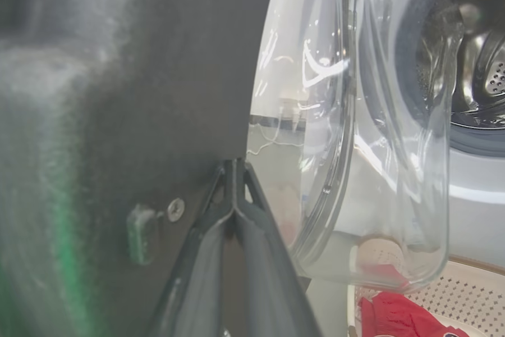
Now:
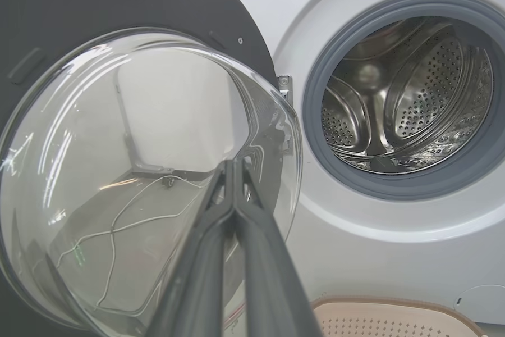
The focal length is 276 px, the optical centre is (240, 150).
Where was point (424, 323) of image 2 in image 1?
[485, 285]
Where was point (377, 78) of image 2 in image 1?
[475, 21]
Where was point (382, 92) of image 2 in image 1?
[479, 38]
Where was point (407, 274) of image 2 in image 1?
[474, 236]
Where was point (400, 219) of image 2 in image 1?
[481, 177]
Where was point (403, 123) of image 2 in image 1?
[496, 78]
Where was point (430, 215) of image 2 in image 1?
out of view
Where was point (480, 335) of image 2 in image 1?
out of view
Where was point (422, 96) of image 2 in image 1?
out of view
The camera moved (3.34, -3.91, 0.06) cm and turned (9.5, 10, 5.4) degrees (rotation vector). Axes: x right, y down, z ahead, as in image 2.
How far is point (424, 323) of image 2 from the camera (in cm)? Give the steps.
In image 1: (485, 285)
Lens distortion: too large to triangulate
Depth ≈ 48.5 cm
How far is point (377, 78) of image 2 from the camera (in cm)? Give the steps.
In image 1: (475, 21)
Lens distortion: too large to triangulate
Depth ≈ 77.1 cm
